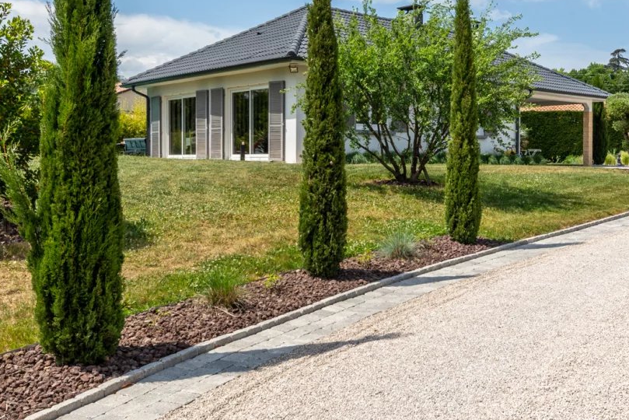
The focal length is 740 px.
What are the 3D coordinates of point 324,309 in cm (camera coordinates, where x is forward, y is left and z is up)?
(746, -9, -98)

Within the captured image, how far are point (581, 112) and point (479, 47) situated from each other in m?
13.7

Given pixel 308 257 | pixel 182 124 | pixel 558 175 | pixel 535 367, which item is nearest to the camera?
pixel 535 367

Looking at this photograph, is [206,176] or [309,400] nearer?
[309,400]

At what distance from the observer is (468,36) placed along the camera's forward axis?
11.1 m

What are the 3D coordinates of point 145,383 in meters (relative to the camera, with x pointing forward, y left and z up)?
(5.23, 1.20, -1.22)

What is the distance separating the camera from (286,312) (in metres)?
7.17

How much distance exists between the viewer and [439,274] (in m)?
9.13

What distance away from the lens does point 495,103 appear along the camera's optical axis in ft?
49.3

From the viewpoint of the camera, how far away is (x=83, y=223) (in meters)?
5.25

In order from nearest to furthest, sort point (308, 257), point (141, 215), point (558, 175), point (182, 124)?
point (308, 257) → point (141, 215) → point (558, 175) → point (182, 124)

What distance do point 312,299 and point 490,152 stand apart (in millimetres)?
18690

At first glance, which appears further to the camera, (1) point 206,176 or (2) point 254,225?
(1) point 206,176

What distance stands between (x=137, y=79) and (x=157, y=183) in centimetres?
1168

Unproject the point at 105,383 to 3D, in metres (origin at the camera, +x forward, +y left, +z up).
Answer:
(5.07, 1.44, -1.19)

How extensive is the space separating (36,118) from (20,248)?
6.02 ft

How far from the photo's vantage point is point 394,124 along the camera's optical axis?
15.6 meters

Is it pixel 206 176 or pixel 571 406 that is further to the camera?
pixel 206 176

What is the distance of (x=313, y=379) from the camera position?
525cm

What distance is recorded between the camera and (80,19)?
5.29m

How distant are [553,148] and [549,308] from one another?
20924mm

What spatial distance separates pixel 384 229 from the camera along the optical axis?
11.9 metres

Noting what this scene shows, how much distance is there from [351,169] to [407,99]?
401 cm
